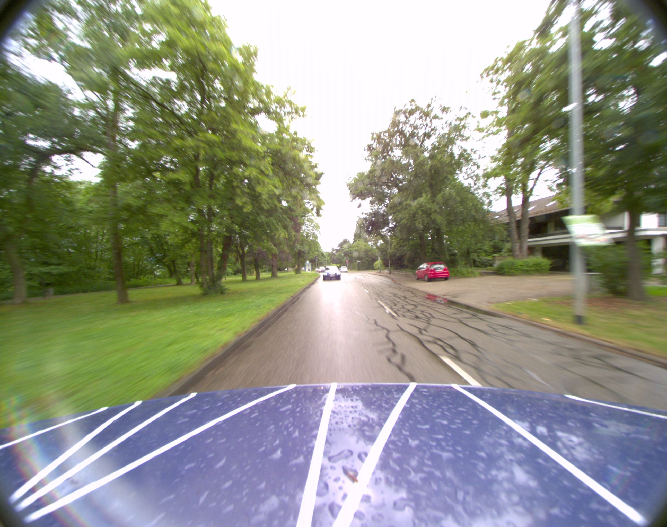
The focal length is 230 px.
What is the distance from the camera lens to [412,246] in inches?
1080

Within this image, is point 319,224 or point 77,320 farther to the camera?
point 319,224

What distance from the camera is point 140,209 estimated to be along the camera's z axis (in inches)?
410

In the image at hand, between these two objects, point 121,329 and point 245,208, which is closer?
point 121,329

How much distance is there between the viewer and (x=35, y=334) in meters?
6.75

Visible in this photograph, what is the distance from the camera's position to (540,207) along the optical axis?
28.1 m

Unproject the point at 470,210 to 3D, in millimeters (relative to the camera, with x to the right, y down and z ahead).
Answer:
(9660, -3950, 16712)

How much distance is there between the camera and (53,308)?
12426 millimetres

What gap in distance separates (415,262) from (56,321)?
27999mm

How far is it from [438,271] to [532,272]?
7117mm

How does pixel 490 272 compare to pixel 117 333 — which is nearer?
pixel 117 333

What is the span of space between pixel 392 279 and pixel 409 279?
330cm

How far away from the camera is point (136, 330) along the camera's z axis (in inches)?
244

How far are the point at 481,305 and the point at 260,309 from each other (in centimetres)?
837

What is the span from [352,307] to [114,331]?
7022mm

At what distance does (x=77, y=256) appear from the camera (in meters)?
27.1

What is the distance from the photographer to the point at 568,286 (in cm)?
1197

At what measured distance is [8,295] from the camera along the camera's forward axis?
55.5 ft

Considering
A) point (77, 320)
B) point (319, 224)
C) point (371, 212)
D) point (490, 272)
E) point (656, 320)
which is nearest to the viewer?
point (656, 320)

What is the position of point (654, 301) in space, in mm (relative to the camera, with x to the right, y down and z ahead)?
(9672, 1081, 7094)

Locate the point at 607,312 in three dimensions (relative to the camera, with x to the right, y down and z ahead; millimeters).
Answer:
(7863, 1337, 6745)

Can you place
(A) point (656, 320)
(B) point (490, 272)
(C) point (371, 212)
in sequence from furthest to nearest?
1. (C) point (371, 212)
2. (B) point (490, 272)
3. (A) point (656, 320)

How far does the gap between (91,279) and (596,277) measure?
36945 millimetres
